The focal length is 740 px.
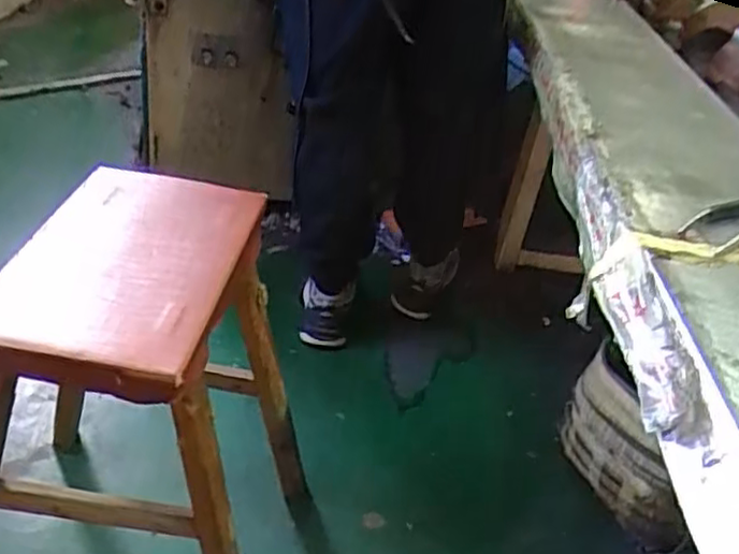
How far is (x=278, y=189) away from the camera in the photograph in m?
1.63

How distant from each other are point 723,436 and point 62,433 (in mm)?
1025

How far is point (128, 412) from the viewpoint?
4.168 feet

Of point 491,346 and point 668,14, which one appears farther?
point 491,346

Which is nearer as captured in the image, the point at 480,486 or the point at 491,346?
the point at 480,486

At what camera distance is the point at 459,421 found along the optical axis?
140.7cm

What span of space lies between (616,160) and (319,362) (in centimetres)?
81.9

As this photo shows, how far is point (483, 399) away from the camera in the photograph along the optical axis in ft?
4.79

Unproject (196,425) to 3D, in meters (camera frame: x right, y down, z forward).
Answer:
(-0.183, 0.157, 0.779)

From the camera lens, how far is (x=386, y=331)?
4.872 ft

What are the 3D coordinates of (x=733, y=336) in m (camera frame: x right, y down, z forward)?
(0.271, 0.044, 0.543)

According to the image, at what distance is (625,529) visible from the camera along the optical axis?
48.69 inches

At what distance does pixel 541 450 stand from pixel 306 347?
0.49 meters

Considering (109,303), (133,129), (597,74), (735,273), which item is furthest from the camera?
(133,129)

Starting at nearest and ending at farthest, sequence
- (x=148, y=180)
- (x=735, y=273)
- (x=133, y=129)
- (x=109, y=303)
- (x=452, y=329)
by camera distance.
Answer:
(x=735, y=273) → (x=109, y=303) → (x=148, y=180) → (x=452, y=329) → (x=133, y=129)

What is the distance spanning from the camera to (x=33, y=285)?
75.3 centimetres

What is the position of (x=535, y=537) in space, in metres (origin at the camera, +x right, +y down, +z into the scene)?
(0.278, 0.436, 1.227)

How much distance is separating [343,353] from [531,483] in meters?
0.43

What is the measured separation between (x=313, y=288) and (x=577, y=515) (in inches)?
25.43

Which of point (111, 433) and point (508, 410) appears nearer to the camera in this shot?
point (111, 433)

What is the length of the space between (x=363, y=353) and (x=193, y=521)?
63.7 cm

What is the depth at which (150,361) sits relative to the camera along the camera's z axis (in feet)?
2.23

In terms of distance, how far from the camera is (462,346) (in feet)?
5.12
